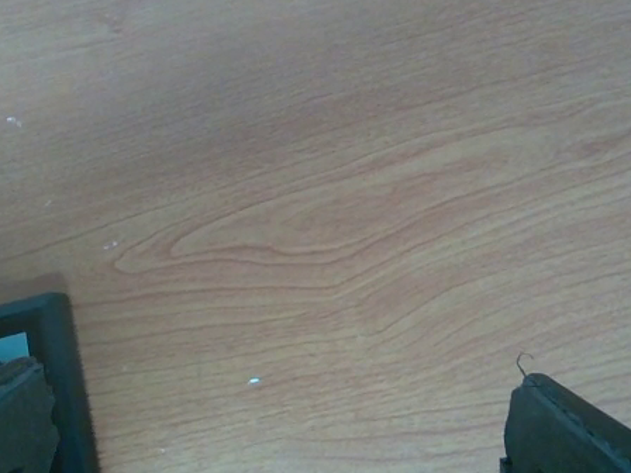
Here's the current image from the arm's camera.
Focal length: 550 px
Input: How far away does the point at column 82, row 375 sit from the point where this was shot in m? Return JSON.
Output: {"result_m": 0.238}
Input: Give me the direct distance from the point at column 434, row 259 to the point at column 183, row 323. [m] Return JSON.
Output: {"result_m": 0.115}
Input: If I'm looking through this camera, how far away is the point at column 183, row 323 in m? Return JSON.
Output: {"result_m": 0.244}
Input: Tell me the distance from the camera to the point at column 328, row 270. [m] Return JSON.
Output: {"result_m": 0.249}
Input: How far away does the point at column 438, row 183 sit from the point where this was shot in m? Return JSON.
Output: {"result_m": 0.256}
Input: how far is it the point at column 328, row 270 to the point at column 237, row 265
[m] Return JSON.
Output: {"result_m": 0.041}
